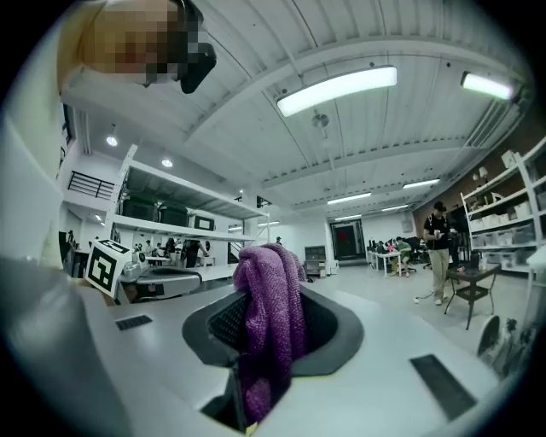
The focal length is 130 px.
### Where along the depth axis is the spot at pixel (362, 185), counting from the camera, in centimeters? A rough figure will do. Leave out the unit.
339

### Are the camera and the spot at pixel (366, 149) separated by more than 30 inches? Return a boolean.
true

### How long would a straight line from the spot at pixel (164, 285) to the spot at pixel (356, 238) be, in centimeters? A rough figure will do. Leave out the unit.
795

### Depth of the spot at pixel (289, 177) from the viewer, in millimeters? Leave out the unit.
2819

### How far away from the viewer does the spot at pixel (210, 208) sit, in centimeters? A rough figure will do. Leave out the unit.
177

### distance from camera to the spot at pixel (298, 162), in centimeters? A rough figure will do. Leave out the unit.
249

